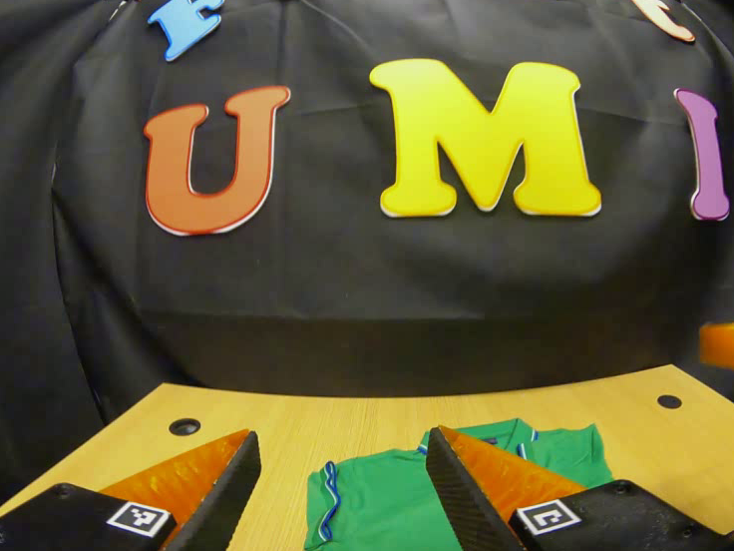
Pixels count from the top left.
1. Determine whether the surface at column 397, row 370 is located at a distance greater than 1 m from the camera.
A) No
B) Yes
A
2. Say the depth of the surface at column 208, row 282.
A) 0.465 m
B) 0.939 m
A
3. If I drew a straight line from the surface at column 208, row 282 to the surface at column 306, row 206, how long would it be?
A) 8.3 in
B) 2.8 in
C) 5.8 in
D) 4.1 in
A
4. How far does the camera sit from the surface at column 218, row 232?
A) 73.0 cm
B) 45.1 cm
B
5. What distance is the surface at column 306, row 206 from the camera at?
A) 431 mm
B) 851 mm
A
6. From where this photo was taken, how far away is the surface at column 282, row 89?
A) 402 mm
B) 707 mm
A
